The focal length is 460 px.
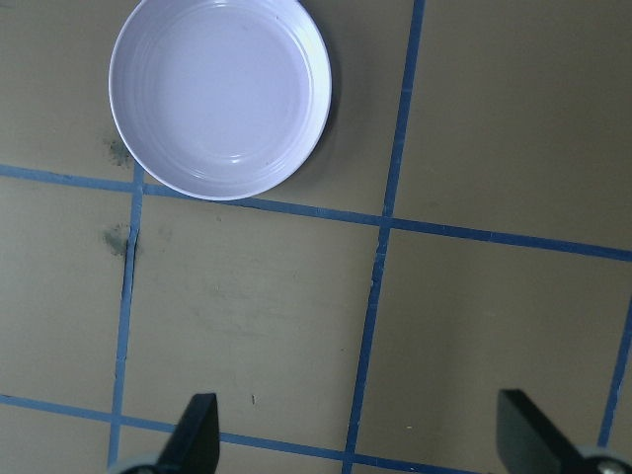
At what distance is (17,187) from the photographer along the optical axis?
1.483 ft

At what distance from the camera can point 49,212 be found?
0.45 metres

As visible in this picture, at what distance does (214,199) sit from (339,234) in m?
0.12

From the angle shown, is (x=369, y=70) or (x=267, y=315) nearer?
(x=369, y=70)

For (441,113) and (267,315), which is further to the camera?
(267,315)

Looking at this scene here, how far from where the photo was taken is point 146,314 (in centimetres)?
45.7

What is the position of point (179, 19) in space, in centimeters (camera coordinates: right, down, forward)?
(-13.0, -19.7, 41.7)

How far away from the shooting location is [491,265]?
430 millimetres

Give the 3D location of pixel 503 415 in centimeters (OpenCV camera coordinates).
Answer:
(5.6, 5.6, 14.0)

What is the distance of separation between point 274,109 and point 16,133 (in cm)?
25.8

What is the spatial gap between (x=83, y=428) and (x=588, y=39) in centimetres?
61.9

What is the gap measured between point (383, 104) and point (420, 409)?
29.6 centimetres

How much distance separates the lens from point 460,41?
41.2 cm

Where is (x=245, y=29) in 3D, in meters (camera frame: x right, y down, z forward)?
(-0.070, -0.188, 0.419)

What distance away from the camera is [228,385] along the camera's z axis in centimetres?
45.9

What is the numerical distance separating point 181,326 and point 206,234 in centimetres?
9.7

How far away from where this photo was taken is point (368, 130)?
42.5 centimetres

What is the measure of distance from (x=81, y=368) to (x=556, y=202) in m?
0.49

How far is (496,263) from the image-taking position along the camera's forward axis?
1.410 feet

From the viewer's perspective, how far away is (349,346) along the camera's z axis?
17.59 inches

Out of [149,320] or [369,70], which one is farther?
[149,320]
